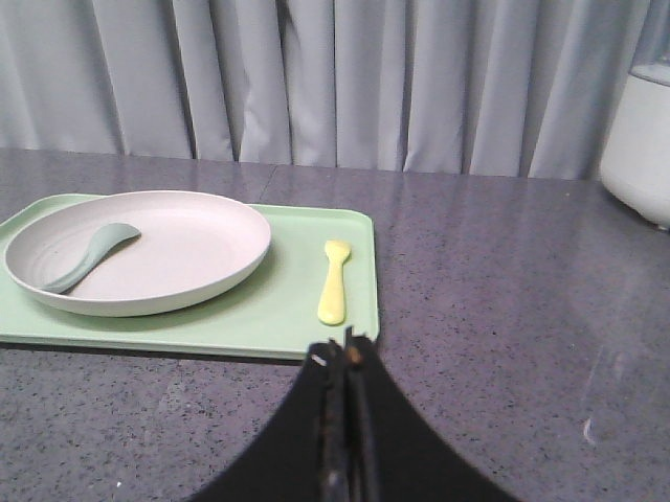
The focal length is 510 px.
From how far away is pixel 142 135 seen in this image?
0.790 metres

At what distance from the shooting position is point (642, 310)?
0.453 meters

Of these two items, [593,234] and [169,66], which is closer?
[593,234]

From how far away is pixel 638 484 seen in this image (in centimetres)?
28.8

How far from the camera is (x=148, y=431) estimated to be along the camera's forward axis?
30.7 centimetres

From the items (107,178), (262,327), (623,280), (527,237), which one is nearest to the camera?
(262,327)

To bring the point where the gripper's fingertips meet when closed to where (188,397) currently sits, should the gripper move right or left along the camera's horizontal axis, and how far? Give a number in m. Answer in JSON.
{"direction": "left", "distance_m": 0.095}

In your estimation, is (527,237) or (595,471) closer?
(595,471)

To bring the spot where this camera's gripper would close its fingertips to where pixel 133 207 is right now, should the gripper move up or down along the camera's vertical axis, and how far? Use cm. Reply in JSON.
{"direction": "up", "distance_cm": 6.6}

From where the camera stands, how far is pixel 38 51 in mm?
746

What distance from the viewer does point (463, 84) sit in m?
0.723

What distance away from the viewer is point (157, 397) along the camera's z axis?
332 mm

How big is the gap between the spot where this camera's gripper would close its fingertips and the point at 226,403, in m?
0.237

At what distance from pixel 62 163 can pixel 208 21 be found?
0.290 meters

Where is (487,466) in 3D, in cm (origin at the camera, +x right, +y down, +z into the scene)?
(8.8, 12.9, 29.5)

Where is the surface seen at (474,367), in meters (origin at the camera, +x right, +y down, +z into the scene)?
(0.103, 0.093, 0.372)

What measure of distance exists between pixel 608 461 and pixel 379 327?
0.175 m

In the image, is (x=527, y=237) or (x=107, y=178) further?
(x=107, y=178)

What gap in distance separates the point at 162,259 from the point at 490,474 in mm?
336

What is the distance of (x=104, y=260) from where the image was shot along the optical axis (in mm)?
477

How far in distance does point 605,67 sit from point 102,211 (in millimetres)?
666

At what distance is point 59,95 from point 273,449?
2.756ft

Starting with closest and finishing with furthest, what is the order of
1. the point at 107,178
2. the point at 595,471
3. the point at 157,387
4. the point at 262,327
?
the point at 595,471, the point at 157,387, the point at 262,327, the point at 107,178

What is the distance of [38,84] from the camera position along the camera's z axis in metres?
0.766

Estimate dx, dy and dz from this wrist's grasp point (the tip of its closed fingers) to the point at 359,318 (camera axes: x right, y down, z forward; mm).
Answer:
(20, 33, 301)

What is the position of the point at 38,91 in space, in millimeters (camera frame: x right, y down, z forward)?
(-434, -218, 770)

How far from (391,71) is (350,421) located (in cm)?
68.8
